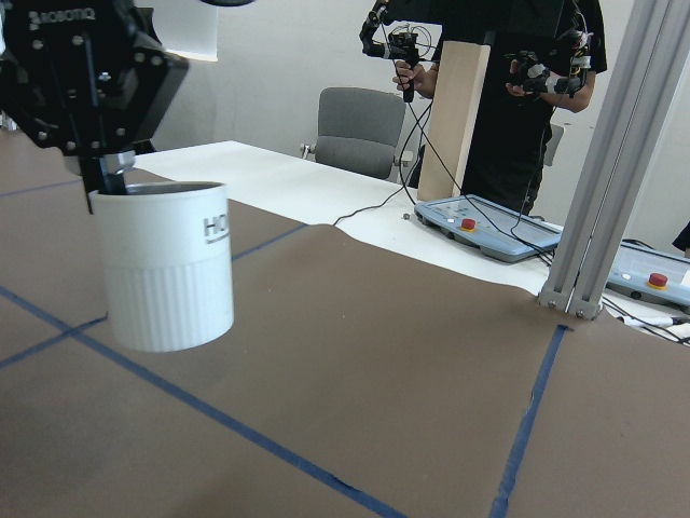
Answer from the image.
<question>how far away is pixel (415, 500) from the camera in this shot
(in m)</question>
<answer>That's 0.347 m.</answer>
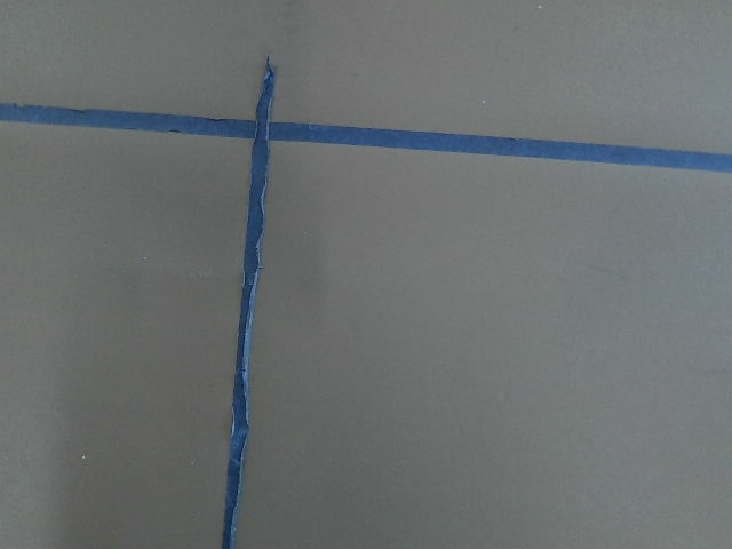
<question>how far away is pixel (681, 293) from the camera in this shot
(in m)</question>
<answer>That's 0.291 m.</answer>
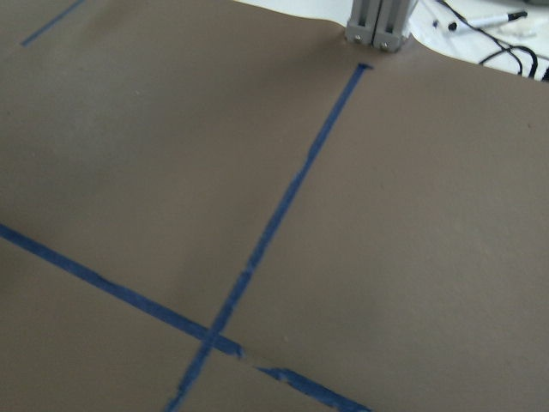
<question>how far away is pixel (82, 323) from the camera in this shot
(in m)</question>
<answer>That's 0.304 m.</answer>
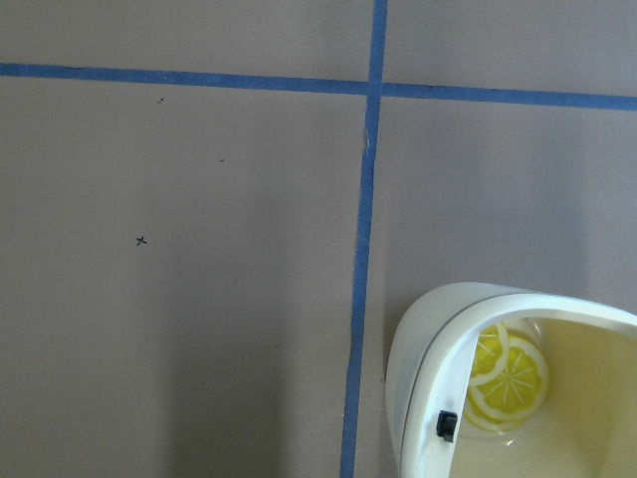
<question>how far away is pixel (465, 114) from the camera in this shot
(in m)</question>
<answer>That's 0.343 m.</answer>
